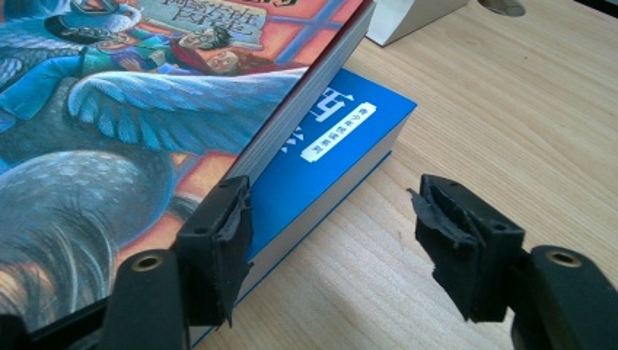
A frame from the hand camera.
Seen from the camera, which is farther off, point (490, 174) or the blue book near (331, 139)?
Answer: point (490, 174)
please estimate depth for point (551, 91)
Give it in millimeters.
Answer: 237mm
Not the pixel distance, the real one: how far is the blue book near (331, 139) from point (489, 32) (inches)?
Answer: 9.2in
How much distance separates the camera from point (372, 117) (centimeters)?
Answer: 14.7cm
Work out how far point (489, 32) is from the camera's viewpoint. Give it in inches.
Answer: 11.0in
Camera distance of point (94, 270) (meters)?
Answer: 0.080m
